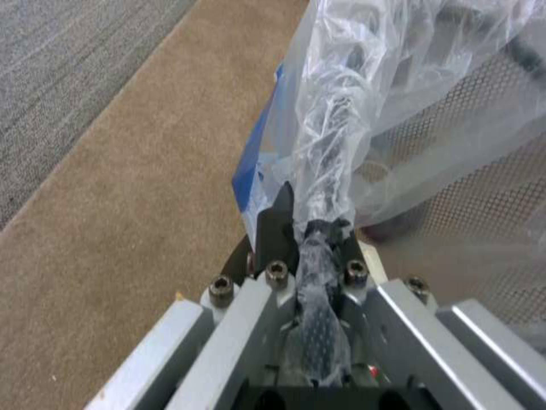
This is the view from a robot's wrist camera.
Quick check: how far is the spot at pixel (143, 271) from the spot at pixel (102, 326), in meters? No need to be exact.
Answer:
0.07
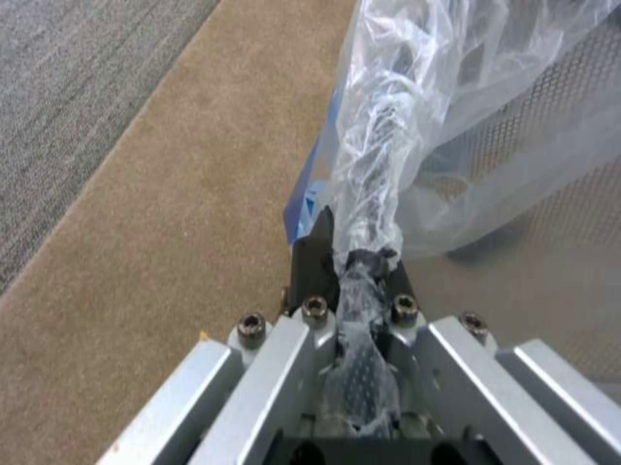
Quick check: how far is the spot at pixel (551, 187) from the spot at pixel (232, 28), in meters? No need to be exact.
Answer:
0.64
